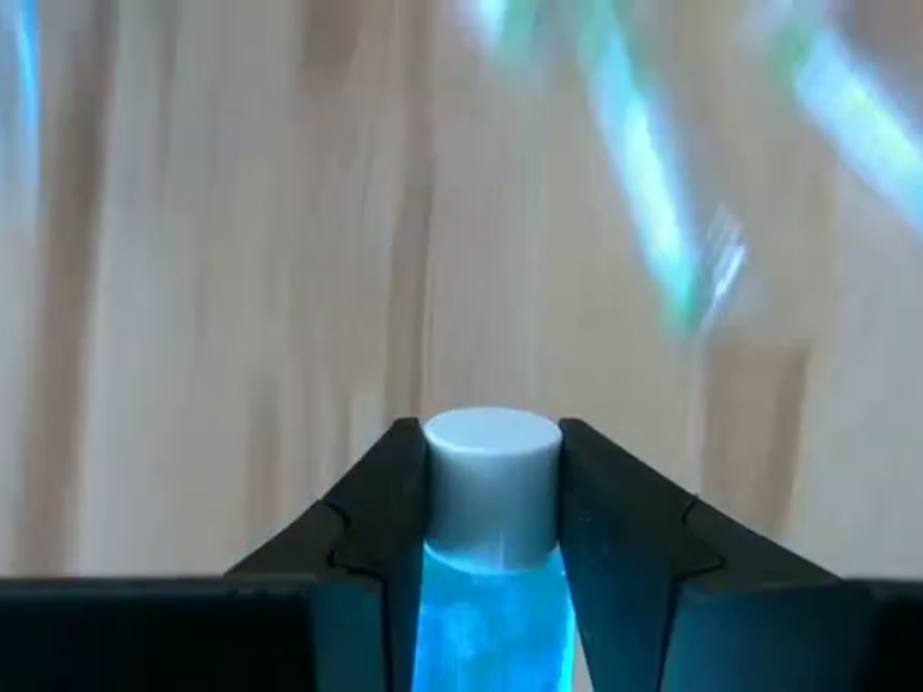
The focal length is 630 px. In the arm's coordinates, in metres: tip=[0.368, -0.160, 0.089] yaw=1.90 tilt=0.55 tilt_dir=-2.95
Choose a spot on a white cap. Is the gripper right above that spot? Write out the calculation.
White cap: at (493, 458)
Where the gripper would land: (485, 460)
Error right in the image ~ -0.002 m
Error up in the image ~ 0.000 m
Image right, in the arm's axes = (cos(yaw), sin(yaw)) = (cos(1.90), sin(1.90)) = (-0.323, 0.946)
Image up, in the arm's axes = (-sin(yaw), cos(yaw)) = (-0.946, -0.323)
Move = error right * image right + error up * image up = -0.002 * (-0.323, 0.946) + 0.000 * (-0.946, -0.323) = (0.001, -0.002) m
Target = tip + move = (0.368, -0.160) + (0.001, -0.002) = (0.369, -0.162) m
Distance to move = sqrt(0.001**2 + (-0.002)**2) = 0.002 m
Lined up (within 0.02 m)? 0.002 < 0.02, so yes
